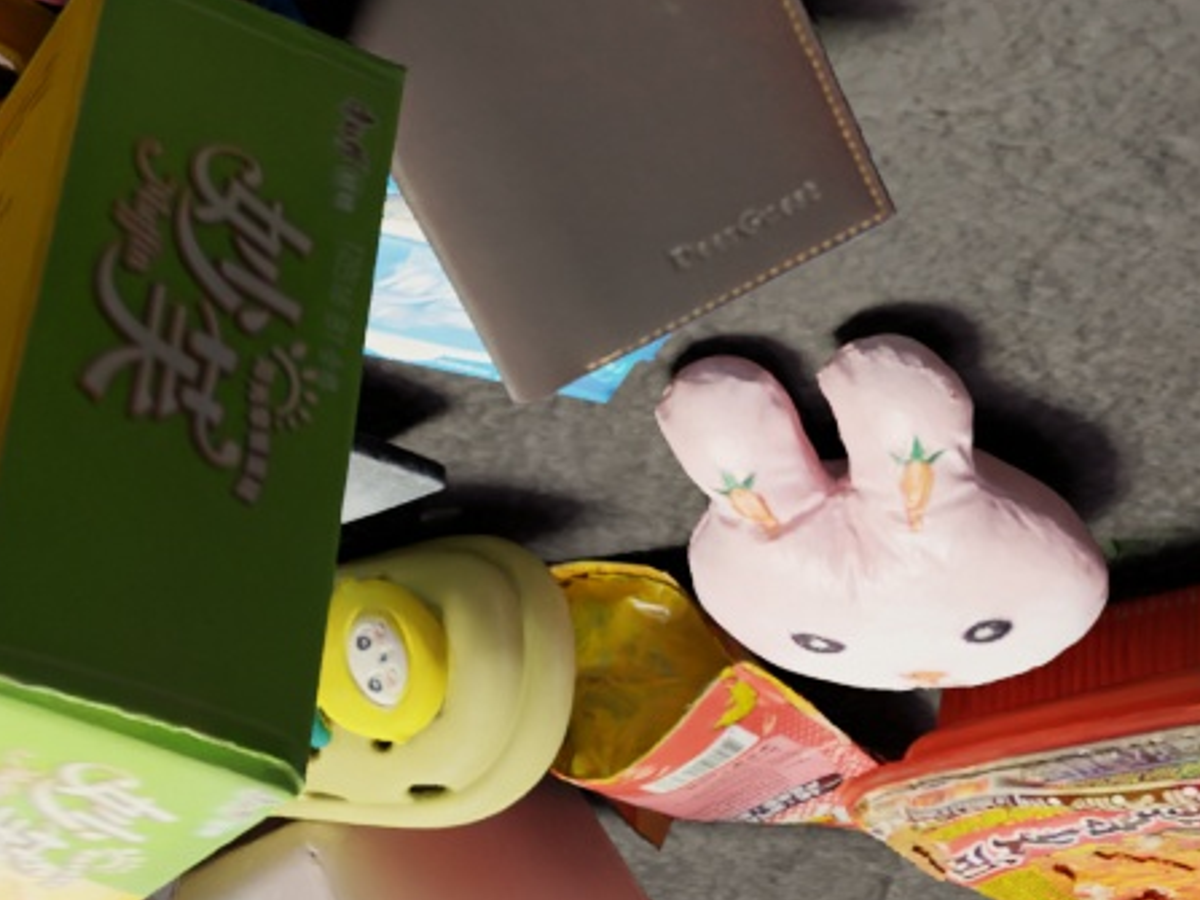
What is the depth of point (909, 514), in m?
0.693
